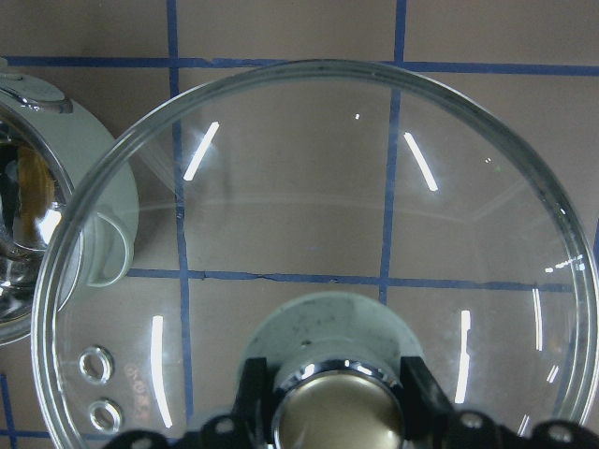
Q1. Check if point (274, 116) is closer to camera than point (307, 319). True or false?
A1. false

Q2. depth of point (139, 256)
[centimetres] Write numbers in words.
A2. fifty centimetres

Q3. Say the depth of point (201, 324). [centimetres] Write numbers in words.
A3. fifty-two centimetres

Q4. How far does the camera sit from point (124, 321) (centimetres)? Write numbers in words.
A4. fifty-four centimetres

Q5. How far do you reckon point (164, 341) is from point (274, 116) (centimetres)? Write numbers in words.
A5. thirty-one centimetres

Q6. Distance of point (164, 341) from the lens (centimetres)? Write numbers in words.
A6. fifty-four centimetres

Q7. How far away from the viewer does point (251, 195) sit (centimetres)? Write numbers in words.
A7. forty-eight centimetres

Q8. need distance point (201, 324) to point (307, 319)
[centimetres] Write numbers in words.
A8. forty-one centimetres

